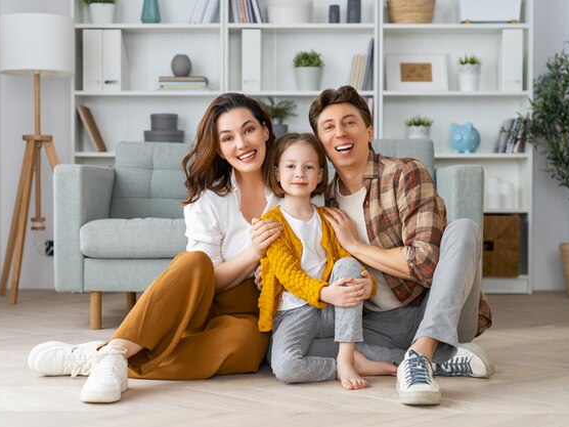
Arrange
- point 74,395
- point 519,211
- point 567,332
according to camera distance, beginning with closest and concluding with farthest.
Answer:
point 74,395 → point 567,332 → point 519,211

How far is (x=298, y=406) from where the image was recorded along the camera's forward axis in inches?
78.6

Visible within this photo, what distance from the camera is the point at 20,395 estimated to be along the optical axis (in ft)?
7.00

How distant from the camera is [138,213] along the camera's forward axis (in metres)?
3.83

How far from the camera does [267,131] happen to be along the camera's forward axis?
7.86 ft

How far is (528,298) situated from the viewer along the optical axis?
14.9 ft

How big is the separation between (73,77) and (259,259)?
281cm

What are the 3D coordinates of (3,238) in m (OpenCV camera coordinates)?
(-1.63, 0.14, 5.02)

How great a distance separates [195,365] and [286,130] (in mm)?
2656

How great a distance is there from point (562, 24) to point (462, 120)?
0.79 m

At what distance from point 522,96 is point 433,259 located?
2.99 m

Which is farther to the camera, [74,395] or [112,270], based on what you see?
[112,270]

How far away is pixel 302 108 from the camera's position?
198 inches

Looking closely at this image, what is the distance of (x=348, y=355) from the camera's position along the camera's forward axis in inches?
86.5

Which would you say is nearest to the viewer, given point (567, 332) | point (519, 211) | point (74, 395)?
point (74, 395)

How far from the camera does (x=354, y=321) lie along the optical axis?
7.09 feet

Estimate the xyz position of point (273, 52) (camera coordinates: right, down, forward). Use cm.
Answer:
(-6, -94, 504)

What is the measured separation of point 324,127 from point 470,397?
792mm

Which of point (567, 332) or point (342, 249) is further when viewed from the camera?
point (567, 332)

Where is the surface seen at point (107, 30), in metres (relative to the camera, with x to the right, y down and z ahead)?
(-0.99, -1.03, 4.85)

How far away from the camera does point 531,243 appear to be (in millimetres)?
4810

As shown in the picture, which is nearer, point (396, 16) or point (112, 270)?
point (112, 270)

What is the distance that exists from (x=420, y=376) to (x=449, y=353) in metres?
0.22
